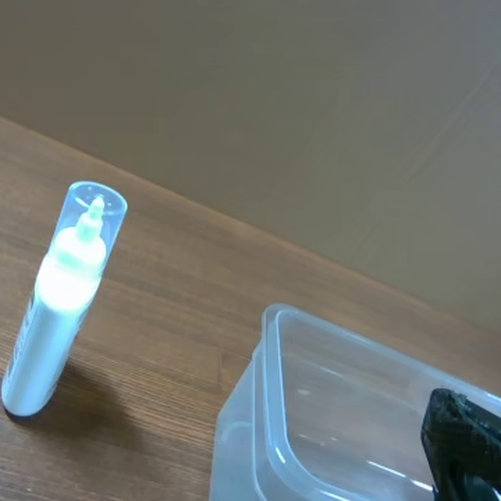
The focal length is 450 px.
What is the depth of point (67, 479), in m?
0.24
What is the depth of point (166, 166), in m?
0.59
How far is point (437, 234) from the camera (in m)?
0.62
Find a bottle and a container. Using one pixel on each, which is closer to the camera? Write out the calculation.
Bottle: pixel (92, 215), depth ~ 22.1 cm
Container: pixel (322, 415), depth ~ 31.6 cm
Depths: 22.1 < 31.6
Answer: bottle
